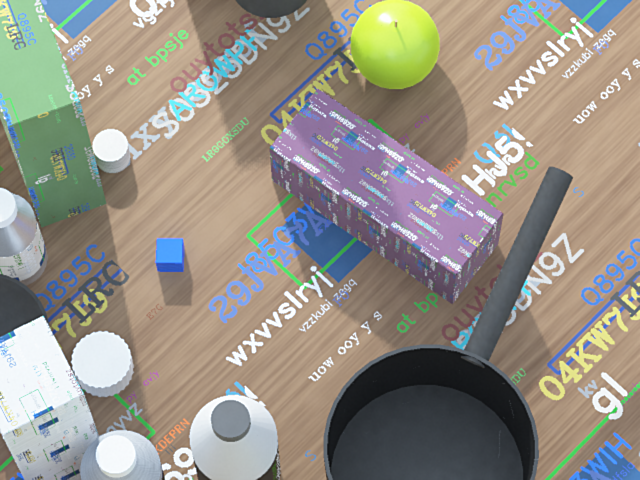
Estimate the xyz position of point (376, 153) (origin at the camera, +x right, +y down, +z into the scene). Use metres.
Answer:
(0.047, -0.072, 1.921)

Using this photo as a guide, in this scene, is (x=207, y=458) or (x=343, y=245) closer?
(x=207, y=458)

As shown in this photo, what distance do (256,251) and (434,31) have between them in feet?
0.802

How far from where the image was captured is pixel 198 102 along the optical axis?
2020 millimetres

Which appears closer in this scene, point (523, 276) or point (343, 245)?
point (523, 276)

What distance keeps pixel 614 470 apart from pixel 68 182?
0.512 m

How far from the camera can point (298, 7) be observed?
6.721ft

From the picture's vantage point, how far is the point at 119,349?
75.24 inches

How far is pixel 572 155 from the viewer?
1.998 metres

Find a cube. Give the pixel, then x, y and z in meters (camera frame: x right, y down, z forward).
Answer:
(170, 255), at (-0.127, 0.013, 1.945)

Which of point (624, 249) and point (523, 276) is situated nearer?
point (523, 276)

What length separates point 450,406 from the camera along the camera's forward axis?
1914mm

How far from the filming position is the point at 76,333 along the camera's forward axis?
6.378 feet

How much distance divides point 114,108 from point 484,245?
0.355 metres

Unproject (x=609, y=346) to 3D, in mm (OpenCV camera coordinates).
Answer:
(244, 90, 1936)

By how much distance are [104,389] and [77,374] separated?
0.026 m

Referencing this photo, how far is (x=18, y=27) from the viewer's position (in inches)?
71.17

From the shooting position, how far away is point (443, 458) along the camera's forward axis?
189.8 centimetres
